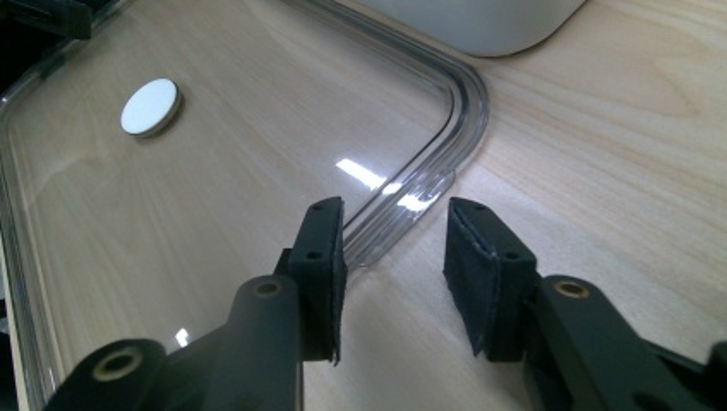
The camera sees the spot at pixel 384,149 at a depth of 5.4 in.
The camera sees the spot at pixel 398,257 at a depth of 4.6 in.
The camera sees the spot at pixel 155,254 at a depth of 6.1 in.
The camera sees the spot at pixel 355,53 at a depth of 6.4 in.
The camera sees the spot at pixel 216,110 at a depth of 7.2 in.
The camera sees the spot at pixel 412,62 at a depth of 5.8 in.
